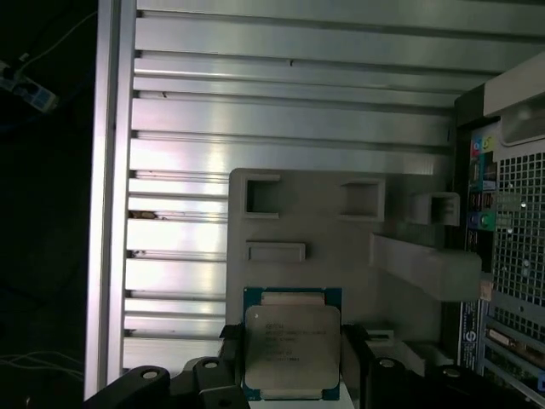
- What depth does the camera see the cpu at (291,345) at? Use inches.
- Approx. 5.7 in
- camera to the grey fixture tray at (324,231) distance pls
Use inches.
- Approx. 13.1 in
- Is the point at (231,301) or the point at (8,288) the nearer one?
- The point at (231,301)
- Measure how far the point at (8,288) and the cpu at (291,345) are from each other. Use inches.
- Approx. 53.0 in
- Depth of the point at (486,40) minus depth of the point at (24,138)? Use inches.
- Approx. -30.2 in
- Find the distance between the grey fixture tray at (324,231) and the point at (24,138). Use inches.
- Approx. 47.2 in
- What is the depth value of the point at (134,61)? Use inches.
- Approx. 13.0 in
